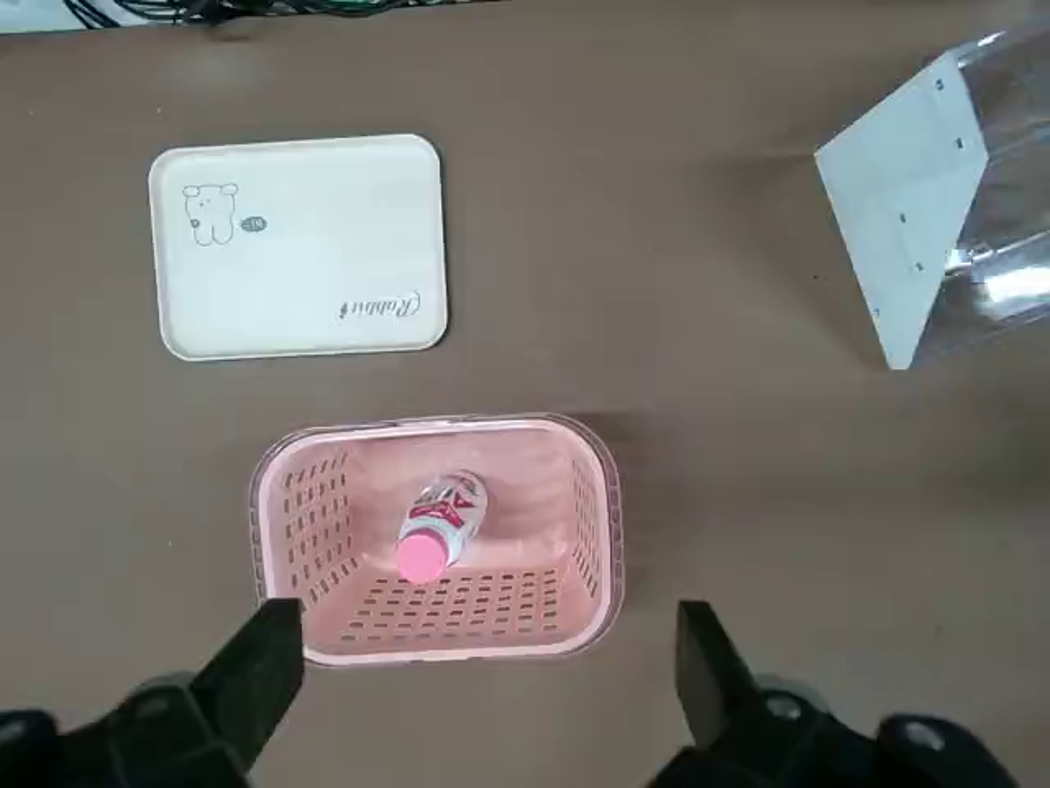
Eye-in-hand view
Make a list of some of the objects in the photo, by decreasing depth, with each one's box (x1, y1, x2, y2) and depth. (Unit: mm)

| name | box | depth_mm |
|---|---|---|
| white rectangular tray | [149, 135, 448, 361] | 666 |
| pink plastic basket | [251, 415, 623, 667] | 656 |
| clear plastic container | [919, 15, 1050, 358] | 580 |
| small bottle | [397, 471, 487, 584] | 489 |

